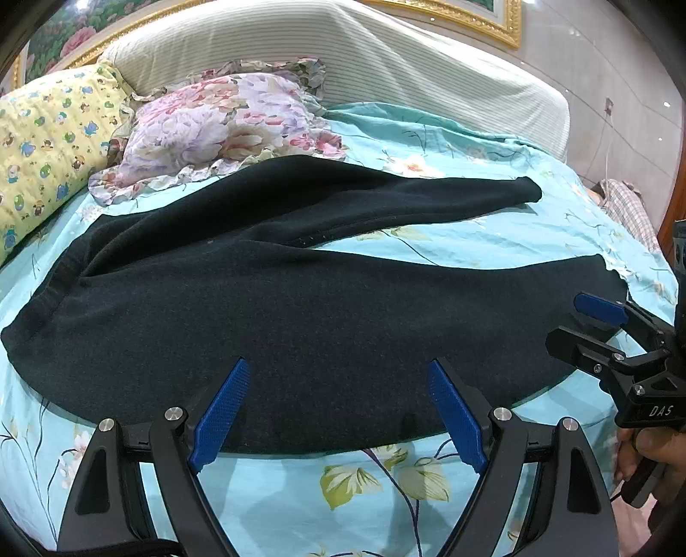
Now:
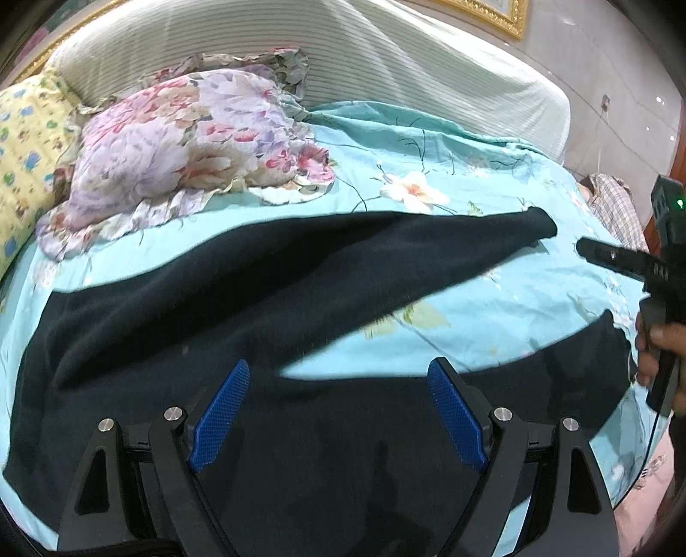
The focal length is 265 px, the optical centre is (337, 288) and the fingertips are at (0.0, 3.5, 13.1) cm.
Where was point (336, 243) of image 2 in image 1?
[340, 187]
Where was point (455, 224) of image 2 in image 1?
[444, 183]
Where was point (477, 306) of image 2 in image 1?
[460, 234]
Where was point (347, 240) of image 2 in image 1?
[349, 187]
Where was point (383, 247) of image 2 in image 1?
[378, 193]
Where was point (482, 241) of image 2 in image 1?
[468, 195]
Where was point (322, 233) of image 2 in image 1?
[328, 172]
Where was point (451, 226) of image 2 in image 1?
[441, 185]
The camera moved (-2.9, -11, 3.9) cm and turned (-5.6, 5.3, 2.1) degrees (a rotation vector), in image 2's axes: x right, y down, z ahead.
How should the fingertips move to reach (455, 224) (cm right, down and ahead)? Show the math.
Same point in image 1: (444, 183)
Lens distortion: too large to triangulate
Depth by eye ≈ 29.1 cm
Right of the camera ≈ 14.3 cm
Down from the camera ≈ -7.7 cm
Offset = (right, down, depth) - fingertips = (14.3, -7.7, 29.1) - (0.0, 3.5, 13.1) = (14.3, -11.2, 16.0) cm
Between the fingers? no
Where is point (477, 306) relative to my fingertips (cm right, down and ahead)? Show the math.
Same point in image 1: (460, 234)
Lens distortion: too large to triangulate
Depth by eye ≈ 23.8 cm
Right of the camera ≈ 14.0 cm
Down from the camera ≈ 1.9 cm
Offset = (right, down, depth) - fingertips = (14.0, 1.9, 23.8) - (0.0, 3.5, 13.1) = (14.0, -1.6, 10.7) cm
Between the fingers? no
